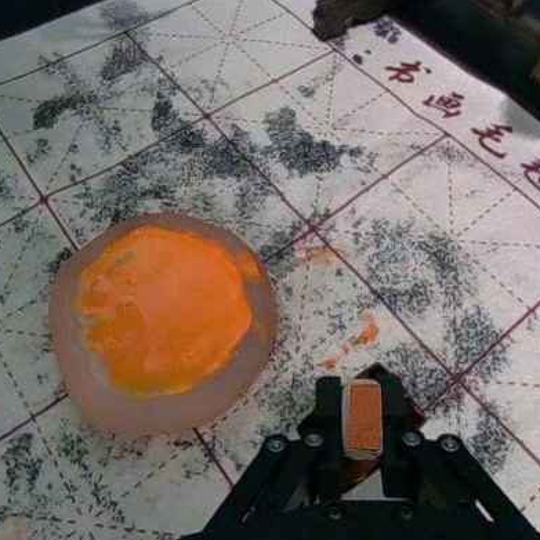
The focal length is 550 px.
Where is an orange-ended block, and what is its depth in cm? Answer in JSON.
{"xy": [363, 417], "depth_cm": 14.2}
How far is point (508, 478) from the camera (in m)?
0.21
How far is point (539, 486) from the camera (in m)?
0.21
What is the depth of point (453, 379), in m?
0.23
